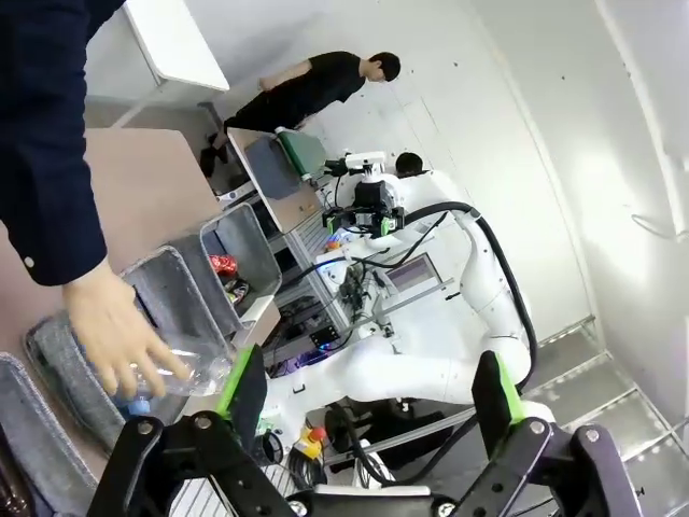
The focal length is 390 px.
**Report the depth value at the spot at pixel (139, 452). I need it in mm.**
About 81 mm

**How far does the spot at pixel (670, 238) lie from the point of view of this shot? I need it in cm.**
About 175.7 cm

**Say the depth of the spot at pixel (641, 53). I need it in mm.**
About 1342 mm

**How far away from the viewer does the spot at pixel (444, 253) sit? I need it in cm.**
About 331.0 cm

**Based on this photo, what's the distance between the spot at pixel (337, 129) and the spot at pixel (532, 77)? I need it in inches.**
About 66.2 in

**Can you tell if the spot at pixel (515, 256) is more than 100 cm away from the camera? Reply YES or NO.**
YES

